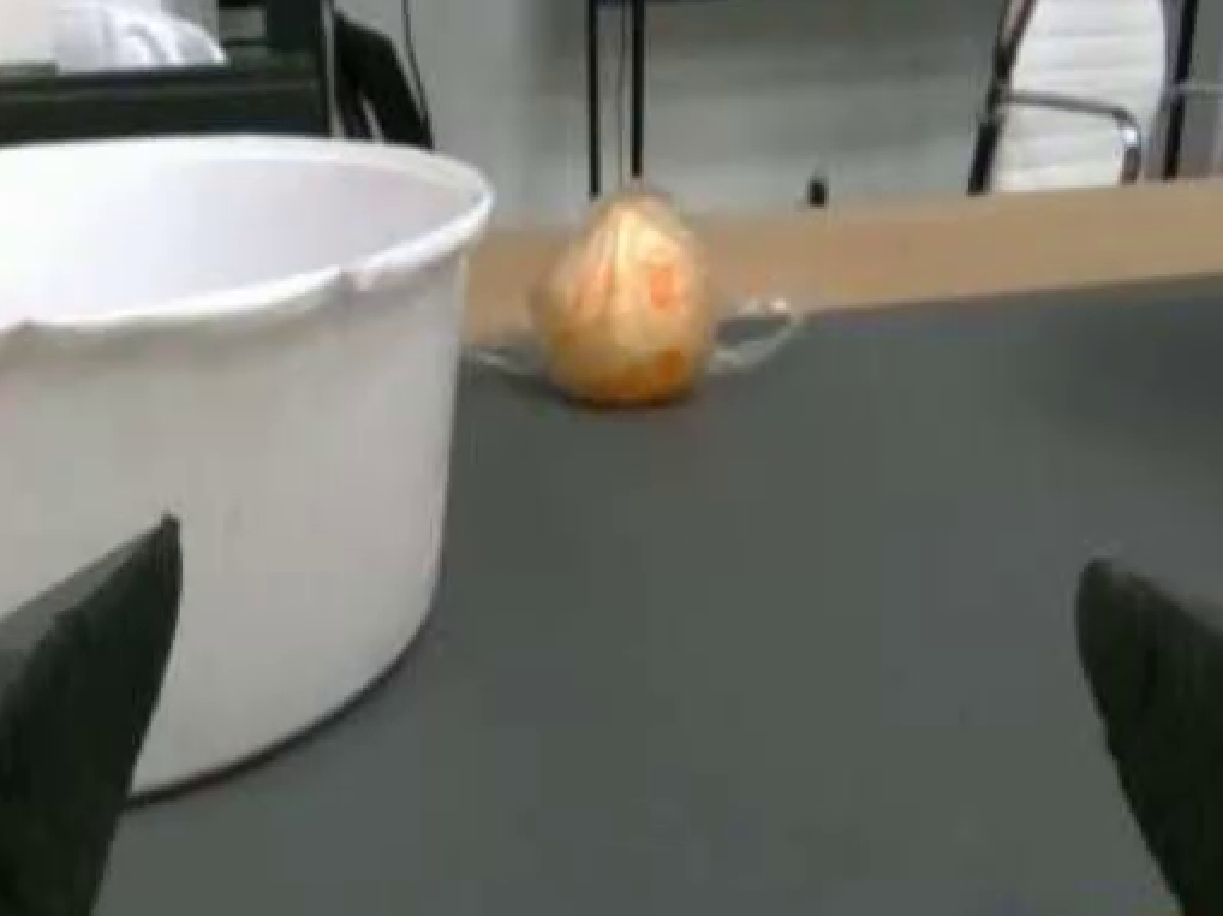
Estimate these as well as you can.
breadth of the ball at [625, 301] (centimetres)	7.5
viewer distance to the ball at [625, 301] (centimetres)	47.8
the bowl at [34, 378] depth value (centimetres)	22.3
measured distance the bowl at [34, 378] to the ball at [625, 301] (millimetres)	294
